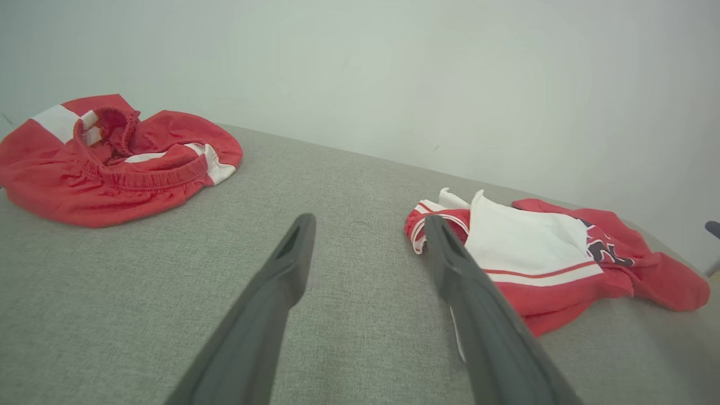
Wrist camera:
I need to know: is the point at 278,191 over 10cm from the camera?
yes
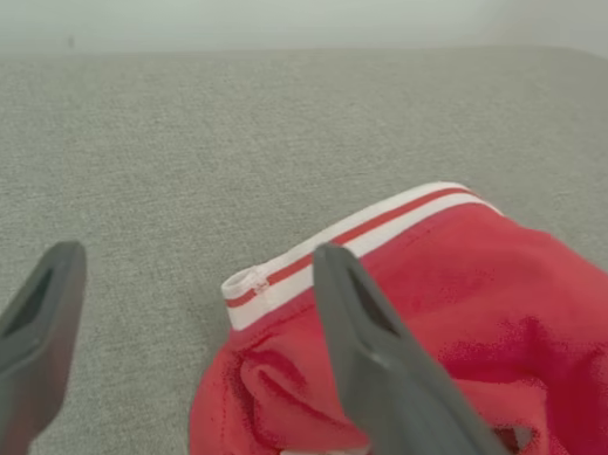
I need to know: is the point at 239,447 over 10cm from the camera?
yes
